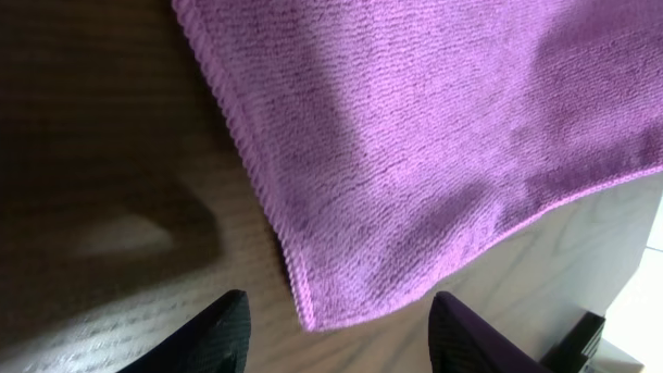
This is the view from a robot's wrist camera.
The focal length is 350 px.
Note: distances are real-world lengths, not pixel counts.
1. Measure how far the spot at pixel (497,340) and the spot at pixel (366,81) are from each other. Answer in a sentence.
Going straight from the spot at pixel (497,340) to the spot at pixel (366,81) covers 8.7 cm.
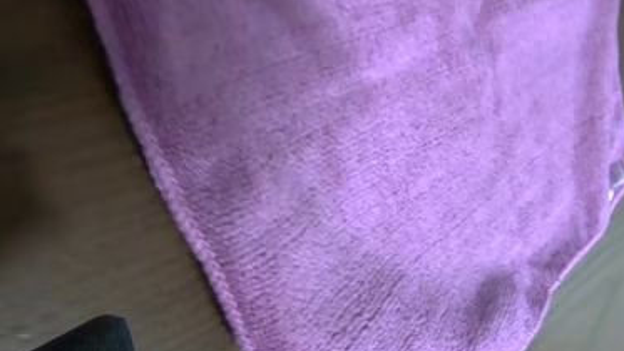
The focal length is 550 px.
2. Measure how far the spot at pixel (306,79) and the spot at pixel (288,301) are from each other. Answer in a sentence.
Going straight from the spot at pixel (306,79) to the spot at pixel (288,301) covers 6.5 cm.
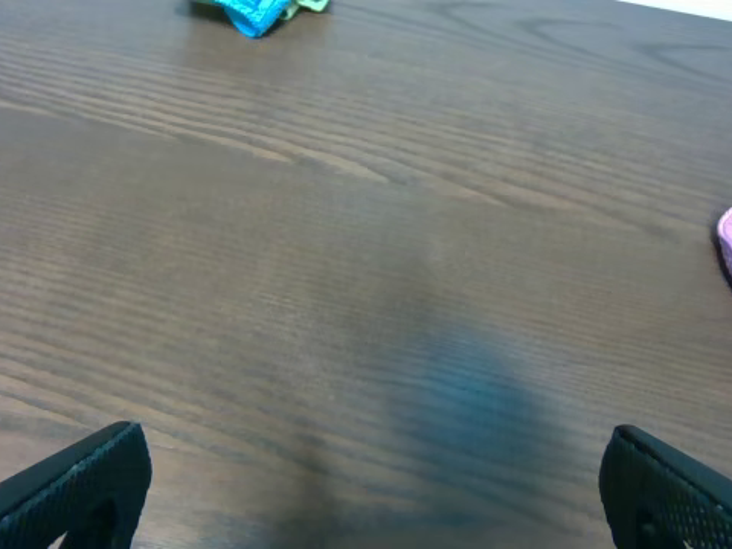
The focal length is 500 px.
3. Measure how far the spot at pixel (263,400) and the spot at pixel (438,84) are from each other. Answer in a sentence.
Going straight from the spot at pixel (263,400) to the spot at pixel (438,84) covers 27.5 cm.
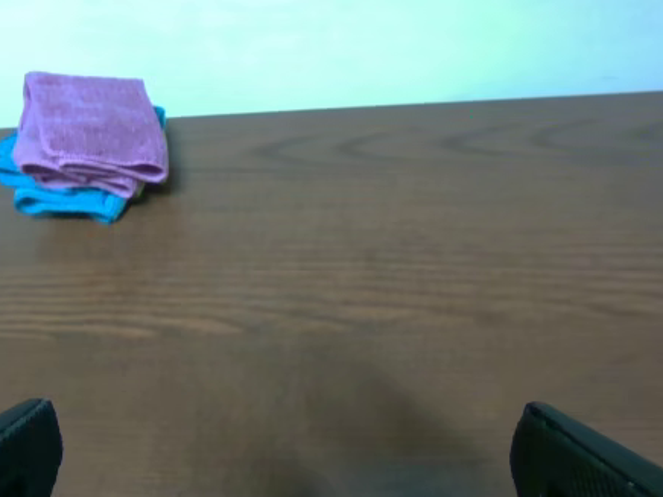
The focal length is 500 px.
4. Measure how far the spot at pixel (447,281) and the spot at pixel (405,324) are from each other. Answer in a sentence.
Going straight from the spot at pixel (447,281) to the spot at pixel (405,324) covers 5.6 cm.
